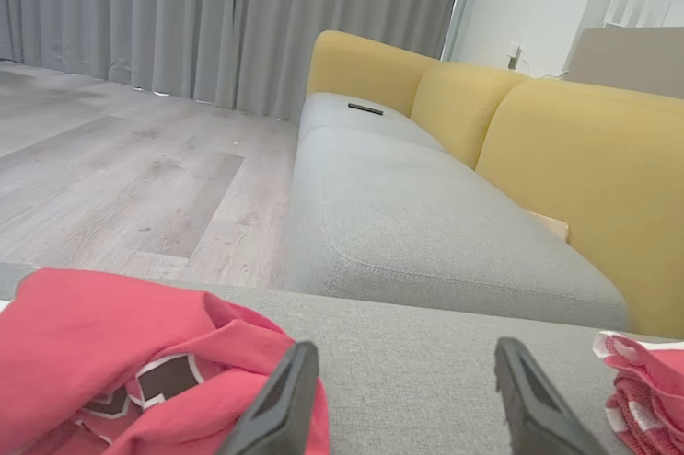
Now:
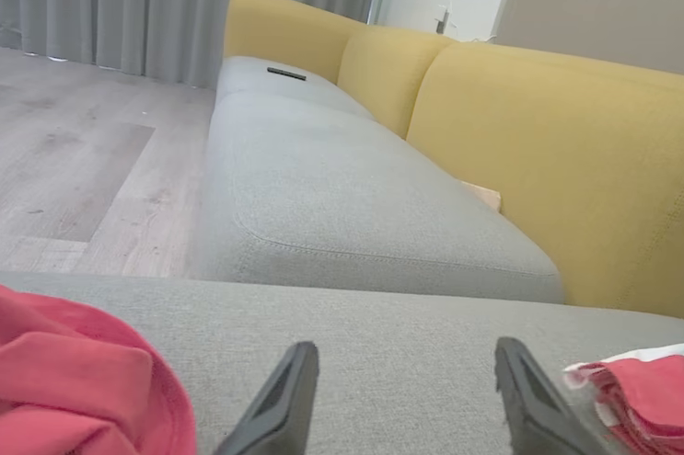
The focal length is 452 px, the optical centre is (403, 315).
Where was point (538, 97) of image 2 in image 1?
[608, 133]
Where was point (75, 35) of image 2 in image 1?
[178, 73]
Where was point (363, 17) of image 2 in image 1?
[437, 54]
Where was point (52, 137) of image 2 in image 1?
[158, 164]
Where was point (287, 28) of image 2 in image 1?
[366, 65]
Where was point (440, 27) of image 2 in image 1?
[512, 63]
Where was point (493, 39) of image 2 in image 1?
[565, 75]
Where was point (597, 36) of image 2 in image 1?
[671, 72]
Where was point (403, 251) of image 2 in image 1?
[475, 276]
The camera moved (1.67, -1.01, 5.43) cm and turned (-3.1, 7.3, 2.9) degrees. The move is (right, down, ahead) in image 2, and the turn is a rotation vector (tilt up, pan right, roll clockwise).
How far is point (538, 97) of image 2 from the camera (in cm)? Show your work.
Same point in image 1: (608, 133)
Lens distortion: small
With the camera's turn undone = (608, 133) rotated by (3.1, -7.3, -2.9) degrees = (536, 105)
Disparity in y = 105 - 97 = 8 px, too small to triangulate
Depth by eye ≈ 94.8 cm
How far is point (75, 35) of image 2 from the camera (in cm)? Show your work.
Same point in image 1: (178, 73)
Lens distortion: too large to triangulate
Depth by eye ≈ 272.4 cm
